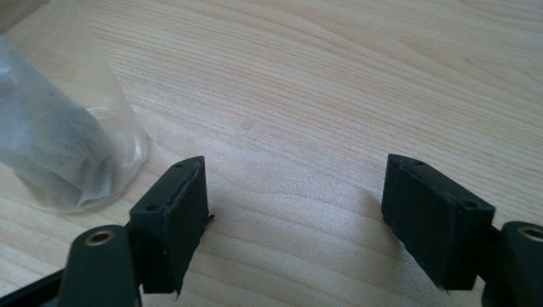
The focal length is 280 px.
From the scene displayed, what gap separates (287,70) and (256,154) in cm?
5.2

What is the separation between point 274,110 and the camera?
130 mm

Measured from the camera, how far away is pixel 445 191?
0.218ft

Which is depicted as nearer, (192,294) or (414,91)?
(192,294)

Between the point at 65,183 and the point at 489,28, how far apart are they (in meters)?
0.223

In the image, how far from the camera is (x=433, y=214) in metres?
0.068

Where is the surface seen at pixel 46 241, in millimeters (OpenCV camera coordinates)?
(-81, 32, 100)

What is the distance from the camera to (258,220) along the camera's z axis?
4.10 inches

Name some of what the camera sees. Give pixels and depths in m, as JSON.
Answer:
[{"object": "cup", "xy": [56, 142], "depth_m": 0.084}]

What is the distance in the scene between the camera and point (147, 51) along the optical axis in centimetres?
15.2

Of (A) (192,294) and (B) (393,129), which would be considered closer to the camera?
(A) (192,294)

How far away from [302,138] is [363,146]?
26mm

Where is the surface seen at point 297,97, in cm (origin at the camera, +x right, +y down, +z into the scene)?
(1.3, -2.7, 13.4)

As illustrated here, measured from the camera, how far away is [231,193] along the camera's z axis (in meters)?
0.110

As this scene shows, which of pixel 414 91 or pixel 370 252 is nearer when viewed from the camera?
pixel 370 252

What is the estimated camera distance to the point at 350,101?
0.437 feet

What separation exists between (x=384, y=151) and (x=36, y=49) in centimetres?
19.1

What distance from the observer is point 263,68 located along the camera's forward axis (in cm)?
14.5
